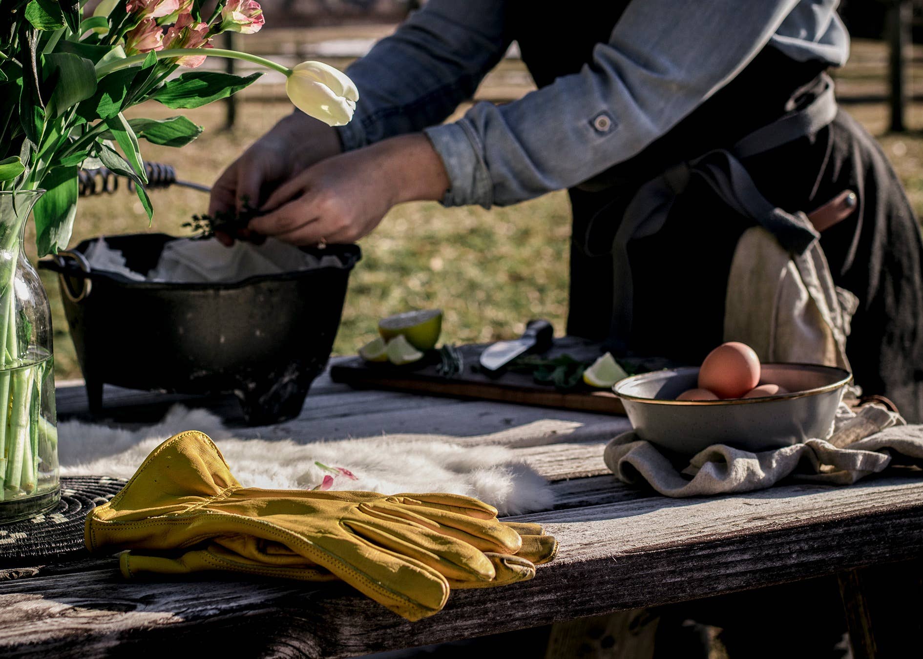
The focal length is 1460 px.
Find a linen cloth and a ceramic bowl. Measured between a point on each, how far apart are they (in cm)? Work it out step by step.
Linen cloth: pixel (769, 468), depth ≈ 96.7 cm
Ceramic bowl: pixel (735, 412), depth ≈ 98.0 cm
Offset in the image plane ≈ 4.2 cm
Depth offset = 98.0 − 96.7 = 1.3 cm
Distance = √(offset in the image plane² + depth offset²) = √(4.2² + 1.3²) = 4.4 cm
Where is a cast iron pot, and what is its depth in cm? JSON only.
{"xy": [203, 328], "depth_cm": 112.1}
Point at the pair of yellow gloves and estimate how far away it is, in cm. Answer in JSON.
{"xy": [310, 531], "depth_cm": 83.3}
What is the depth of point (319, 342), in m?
1.183
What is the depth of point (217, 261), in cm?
125.4
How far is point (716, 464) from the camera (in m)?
0.970
